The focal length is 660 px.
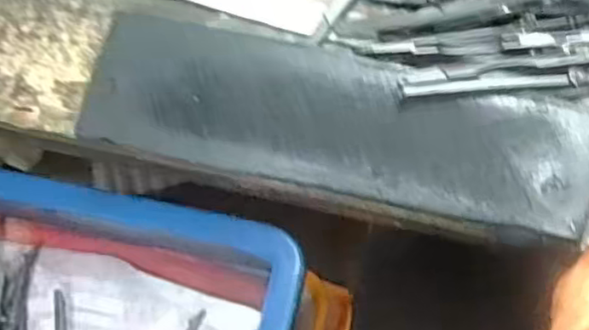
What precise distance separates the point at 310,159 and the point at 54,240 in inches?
7.86

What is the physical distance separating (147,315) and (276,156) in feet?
0.521

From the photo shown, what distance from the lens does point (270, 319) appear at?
0.312 meters

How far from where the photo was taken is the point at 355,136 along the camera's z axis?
273 millimetres

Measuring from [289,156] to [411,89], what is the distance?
5.7cm

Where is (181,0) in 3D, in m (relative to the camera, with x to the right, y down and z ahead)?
(-0.048, -0.074, 0.310)

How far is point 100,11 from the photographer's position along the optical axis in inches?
12.63

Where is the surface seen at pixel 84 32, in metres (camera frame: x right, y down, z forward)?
(-0.091, -0.060, 0.320)

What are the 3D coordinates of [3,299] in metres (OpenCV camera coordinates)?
(-0.155, 0.074, 0.399)

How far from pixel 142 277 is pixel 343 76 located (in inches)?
7.27

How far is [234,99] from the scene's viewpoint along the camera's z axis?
11.27 inches

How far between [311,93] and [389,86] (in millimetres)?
33

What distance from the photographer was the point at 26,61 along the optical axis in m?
0.320

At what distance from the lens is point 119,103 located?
294 millimetres

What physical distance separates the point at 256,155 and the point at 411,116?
6.6cm

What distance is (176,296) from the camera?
389 millimetres

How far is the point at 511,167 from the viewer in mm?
259

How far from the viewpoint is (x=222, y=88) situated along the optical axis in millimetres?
289
